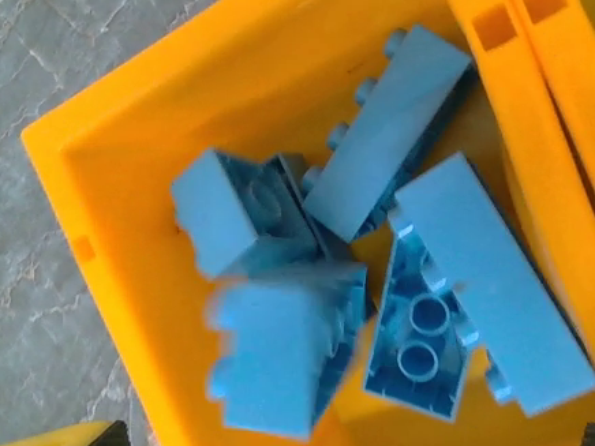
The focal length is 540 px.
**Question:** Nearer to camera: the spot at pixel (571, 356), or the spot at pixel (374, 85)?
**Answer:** The spot at pixel (571, 356).

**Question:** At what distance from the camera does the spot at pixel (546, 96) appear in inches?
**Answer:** 3.8 inches.

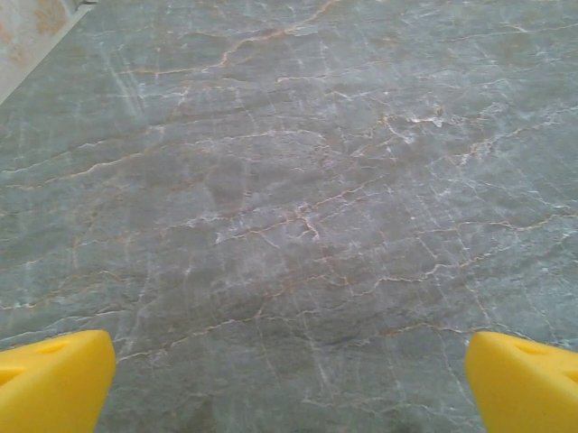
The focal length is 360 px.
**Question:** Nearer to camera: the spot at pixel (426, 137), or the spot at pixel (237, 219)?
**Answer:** The spot at pixel (237, 219).

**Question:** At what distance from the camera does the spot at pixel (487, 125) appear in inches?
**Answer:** 8.5 inches.

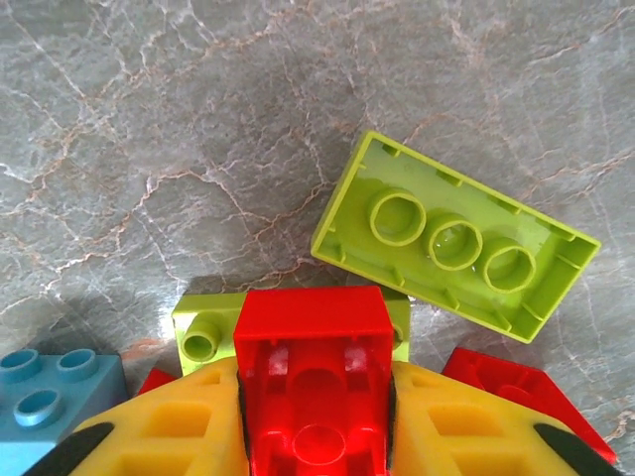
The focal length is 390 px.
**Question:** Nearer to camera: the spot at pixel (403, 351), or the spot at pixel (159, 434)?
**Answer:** The spot at pixel (159, 434).

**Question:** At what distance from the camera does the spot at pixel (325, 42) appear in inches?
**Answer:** 3.5 inches.

